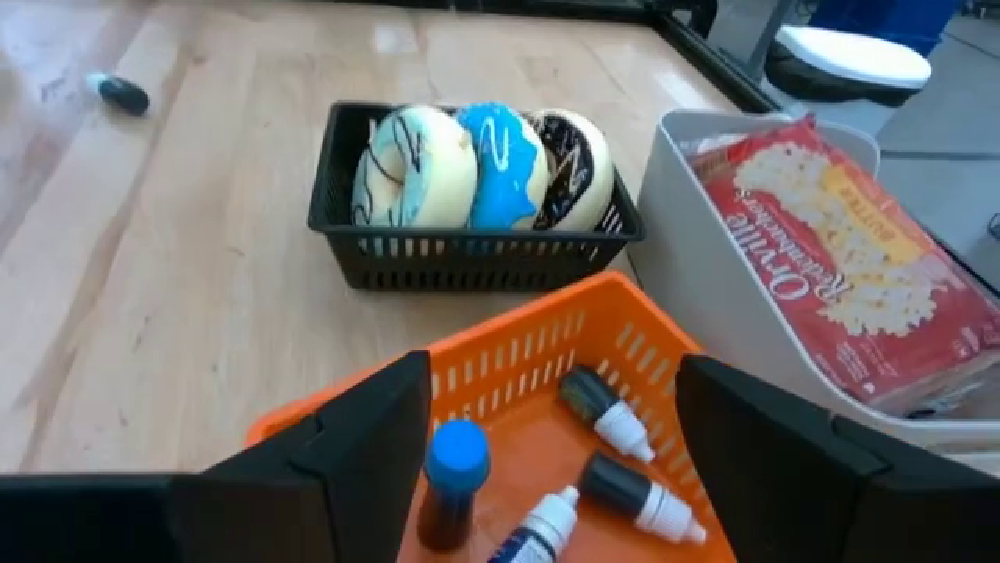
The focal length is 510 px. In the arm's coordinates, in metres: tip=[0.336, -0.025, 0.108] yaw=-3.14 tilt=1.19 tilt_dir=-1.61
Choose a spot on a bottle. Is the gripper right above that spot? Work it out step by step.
Bottle: pixel (588, 396)
Where the gripper would land: (505, 534)
Gap right in the image ≈ 0.034 m
Gap up in the image ≈ 0.057 m
Image right, in the arm's axes = (cos(yaw), sin(yaw)) = (cos(-3.14), sin(-3.14)) = (-1.000, -0.002)
Image up, in the arm's axes = (-sin(yaw), cos(yaw)) = (0.002, -1.000)
Move = gap right · image right + gap up · image up = 0.034 · (-1.000, -0.002) + 0.057 · (0.002, -1.000) = (-0.034, -0.057) m
New position = tip + move = (0.336, -0.025) + (-0.034, -0.057) = (0.302, -0.082) m
Distance to move = √((-0.034)² + (-0.057)²) = 0.066 m
Lined up (within 0.02 m)? 0.066 ≥ 0.02, so no
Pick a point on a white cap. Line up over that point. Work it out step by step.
White cap: pixel (550, 518)
Where the gripper would land: (505, 534)
Gap right in the image ≈ 0.015 m
Gap up in the image ≈ 0.005 m
Image right, in the arm's axes = (cos(yaw), sin(yaw)) = (cos(-3.14), sin(-3.14)) = (-1.000, -0.002)
Image up, in the arm's axes = (-sin(yaw), cos(yaw)) = (0.002, -1.000)
Move = gap right · image right + gap up · image up = 0.015 · (-1.000, -0.002) + 0.005 · (0.002, -1.000) = (-0.015, -0.005) m
New position = tip + move = (0.336, -0.025) + (-0.015, -0.005) = (0.321, -0.030) m
Distance to move = √((-0.015)² + (-0.005)²) = 0.016 m
Lined up already (within 0.02 m)? 0.016 < 0.02, so yes
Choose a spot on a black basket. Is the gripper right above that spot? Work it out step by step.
Black basket: pixel (394, 258)
Where the gripper would land: (505, 534)
Gap right in the image ≈ -0.054 m
Gap up in the image ≈ 0.108 m
Image right, in the arm's axes = (cos(yaw), sin(yaw)) = (cos(-3.14), sin(-3.14)) = (-1.000, -0.002)
Image up, in the arm's axes = (-sin(yaw), cos(yaw)) = (0.002, -1.000)
Move = gap right · image right + gap up · image up = -0.054 · (-1.000, -0.002) + 0.108 · (0.002, -1.000) = (0.054, -0.108) m
New position = tip + move = (0.336, -0.025) + (0.054, -0.108) = (0.390, -0.133) m
Distance to move = √(0.054² + (-0.108)²) = 0.121 m
Lined up (within 0.02 m)? 0.121 ≥ 0.02, so no
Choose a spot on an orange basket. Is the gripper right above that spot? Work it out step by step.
Orange basket: pixel (596, 326)
Where the gripper would land: (505, 534)
Gap right in the image ≈ 0.035 m
Gap up in the image ≈ 0.078 m
Image right, in the arm's axes = (cos(yaw), sin(yaw)) = (cos(-3.14), sin(-3.14)) = (-1.000, -0.002)
Image up, in the arm's axes = (-sin(yaw), cos(yaw)) = (0.002, -1.000)
Move = gap right · image right + gap up · image up = 0.035 · (-1.000, -0.002) + 0.078 · (0.002, -1.000) = (-0.035, -0.078) m
New position = tip + move = (0.336, -0.025) + (-0.035, -0.078) = (0.301, -0.103) m
Distance to move = √((-0.035)² + (-0.078)²) = 0.085 m
Lined up (within 0.02 m)? 0.085 ≥ 0.02, so no
